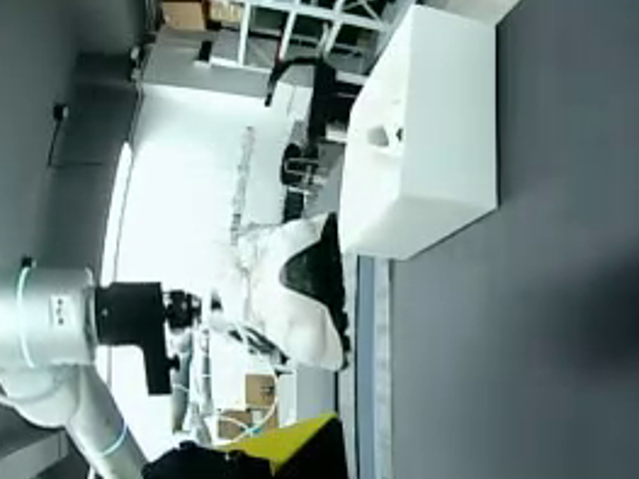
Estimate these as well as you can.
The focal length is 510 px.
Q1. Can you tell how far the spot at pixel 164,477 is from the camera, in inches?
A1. Close to 3.2 in.

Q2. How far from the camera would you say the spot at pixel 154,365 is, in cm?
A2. It's 50.4 cm away.

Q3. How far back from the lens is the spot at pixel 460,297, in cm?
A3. 74.5 cm, roughly.

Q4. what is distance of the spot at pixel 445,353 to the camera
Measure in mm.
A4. I'd say 780 mm.

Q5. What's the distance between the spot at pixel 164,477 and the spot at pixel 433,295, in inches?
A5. Close to 31.5 in.

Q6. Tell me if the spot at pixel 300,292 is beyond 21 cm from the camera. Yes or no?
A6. yes

